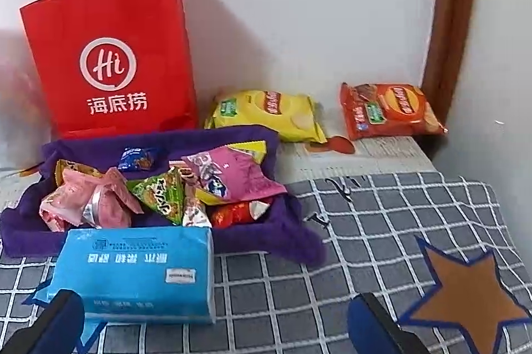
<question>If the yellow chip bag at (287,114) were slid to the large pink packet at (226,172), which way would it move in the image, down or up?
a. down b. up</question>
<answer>a</answer>
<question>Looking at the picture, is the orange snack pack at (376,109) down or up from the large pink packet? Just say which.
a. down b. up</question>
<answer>b</answer>
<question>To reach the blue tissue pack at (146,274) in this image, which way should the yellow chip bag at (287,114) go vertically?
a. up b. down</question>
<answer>b</answer>
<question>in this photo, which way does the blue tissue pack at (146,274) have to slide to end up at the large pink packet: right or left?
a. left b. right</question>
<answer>b</answer>
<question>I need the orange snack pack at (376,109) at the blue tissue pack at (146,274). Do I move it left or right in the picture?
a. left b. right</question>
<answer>a</answer>
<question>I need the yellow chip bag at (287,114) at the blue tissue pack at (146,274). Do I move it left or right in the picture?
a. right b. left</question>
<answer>b</answer>
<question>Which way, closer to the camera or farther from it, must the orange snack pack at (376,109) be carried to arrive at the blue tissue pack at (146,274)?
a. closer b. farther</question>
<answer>a</answer>
